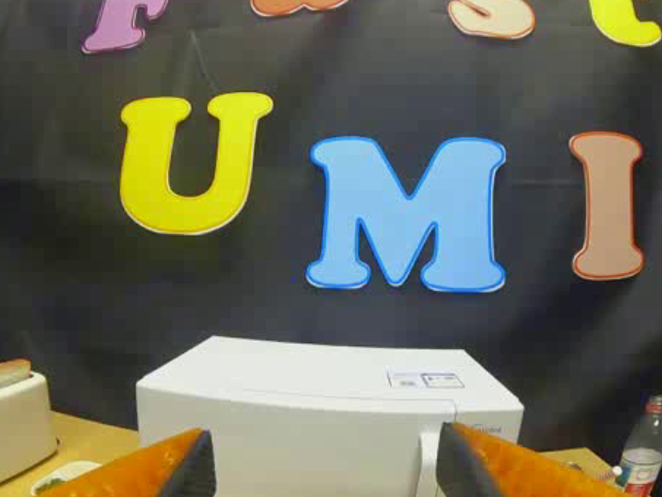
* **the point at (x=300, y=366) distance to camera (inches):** 23
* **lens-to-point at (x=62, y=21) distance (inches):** 36
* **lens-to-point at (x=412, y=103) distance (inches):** 32
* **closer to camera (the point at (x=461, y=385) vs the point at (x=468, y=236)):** point at (x=461, y=385)
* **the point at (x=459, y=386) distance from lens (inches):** 20
